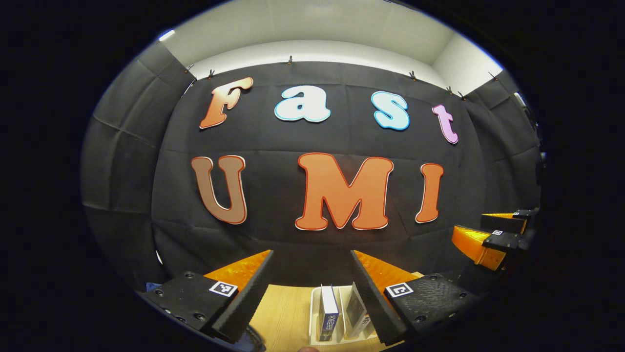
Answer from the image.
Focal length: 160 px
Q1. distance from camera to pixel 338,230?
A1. Its depth is about 21.7 inches.

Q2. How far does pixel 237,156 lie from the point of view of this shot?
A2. Looks like 21.5 inches.

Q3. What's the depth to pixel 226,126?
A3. Around 22.5 inches.

